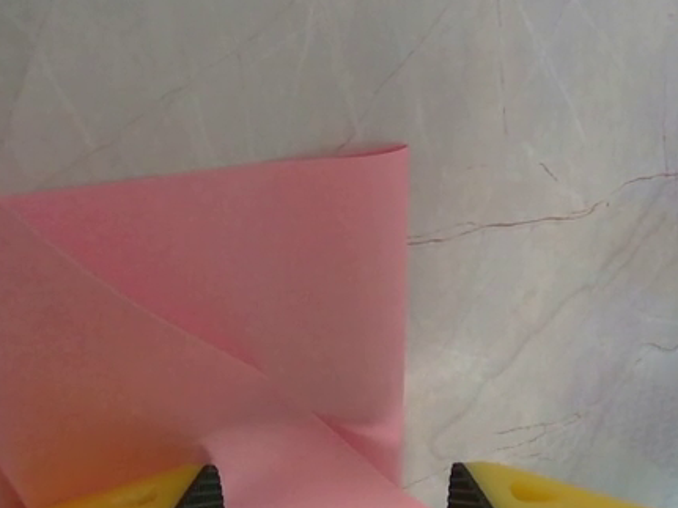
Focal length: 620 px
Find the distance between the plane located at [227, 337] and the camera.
The plane located at [227, 337] is at a depth of 0.086 m.
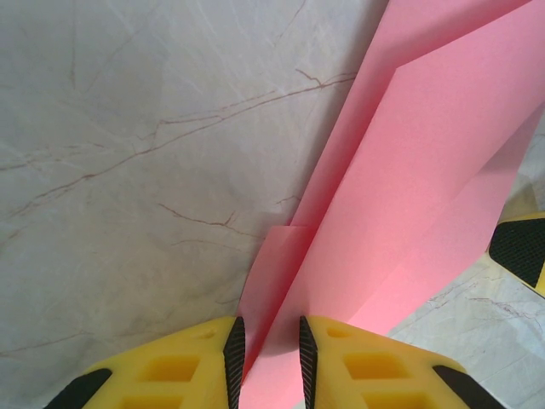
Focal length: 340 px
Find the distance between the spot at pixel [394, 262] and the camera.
The spot at pixel [394, 262] is at a depth of 0.110 m.
